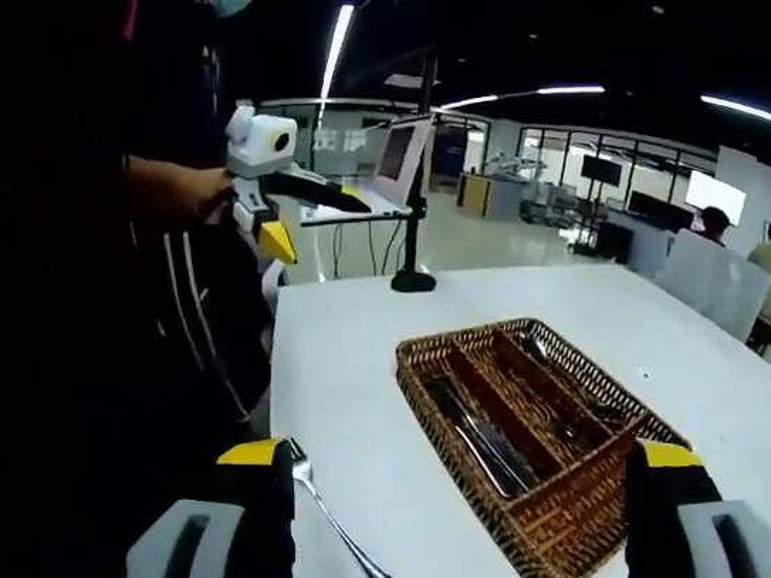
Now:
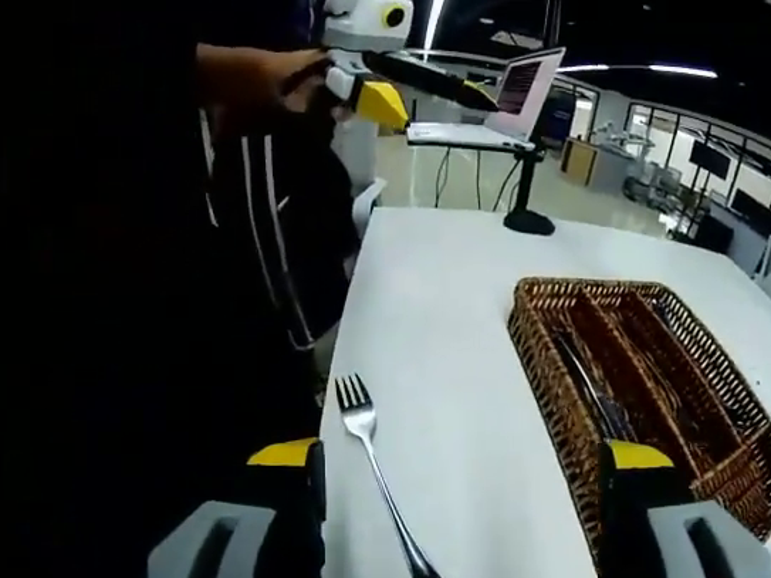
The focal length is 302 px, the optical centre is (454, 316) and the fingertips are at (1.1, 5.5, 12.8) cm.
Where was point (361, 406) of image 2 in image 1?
[299, 459]
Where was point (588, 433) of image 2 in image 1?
[458, 451]
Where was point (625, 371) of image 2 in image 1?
[493, 399]
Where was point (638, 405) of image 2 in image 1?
[507, 424]
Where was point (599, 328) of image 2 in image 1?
[469, 369]
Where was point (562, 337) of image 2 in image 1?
[442, 380]
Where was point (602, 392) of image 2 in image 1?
[479, 418]
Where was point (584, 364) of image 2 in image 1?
[461, 399]
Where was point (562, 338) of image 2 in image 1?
[442, 381]
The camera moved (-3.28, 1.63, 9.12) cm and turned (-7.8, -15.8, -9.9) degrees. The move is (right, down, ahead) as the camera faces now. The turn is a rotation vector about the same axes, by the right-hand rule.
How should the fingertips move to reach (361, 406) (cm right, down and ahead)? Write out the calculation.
Match in image 1: (299, 459)
Lens distortion: too large to triangulate
Depth by eye ≈ 22.2 cm
Right of the camera ≈ -7.3 cm
Down from the camera ≈ 7.1 cm
From the fingertips = (right, down, depth) − fingertips = (-7.3, 7.1, 22.2) − (1.1, 5.5, 12.8) = (-8.4, 1.6, 9.4) cm
Would closing now pinch that exact spot? no
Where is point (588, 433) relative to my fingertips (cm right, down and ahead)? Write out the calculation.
Match in image 1: (458, 451)
Lens distortion: too large to triangulate
Depth by eye ≈ 18.1 cm
Right of the camera ≈ 9.2 cm
Down from the camera ≈ 8.1 cm
From the fingertips = (right, down, depth) − fingertips = (9.2, 8.1, 18.1) − (1.1, 5.5, 12.8) = (8.1, 2.6, 5.3) cm
Would closing now pinch that exact spot? no
